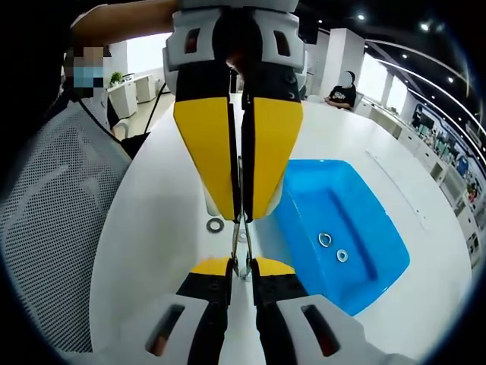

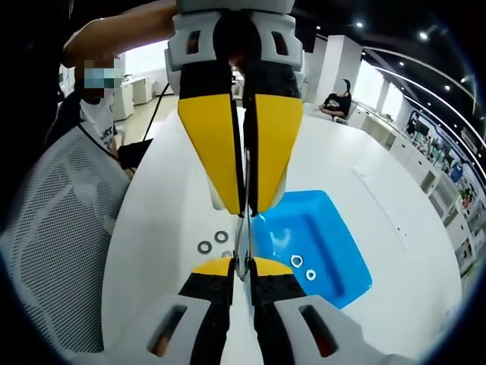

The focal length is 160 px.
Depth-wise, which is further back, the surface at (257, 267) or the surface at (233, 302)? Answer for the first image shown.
The surface at (233, 302)
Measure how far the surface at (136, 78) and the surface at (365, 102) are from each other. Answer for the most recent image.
239.6 in
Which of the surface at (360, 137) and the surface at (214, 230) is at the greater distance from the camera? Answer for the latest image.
The surface at (360, 137)
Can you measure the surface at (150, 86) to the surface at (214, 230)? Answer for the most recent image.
175.1 in
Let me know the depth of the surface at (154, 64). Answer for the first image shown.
110.8 in
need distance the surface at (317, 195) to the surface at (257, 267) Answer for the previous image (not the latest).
6.3 in
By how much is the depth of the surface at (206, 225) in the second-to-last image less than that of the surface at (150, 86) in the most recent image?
111.5 in
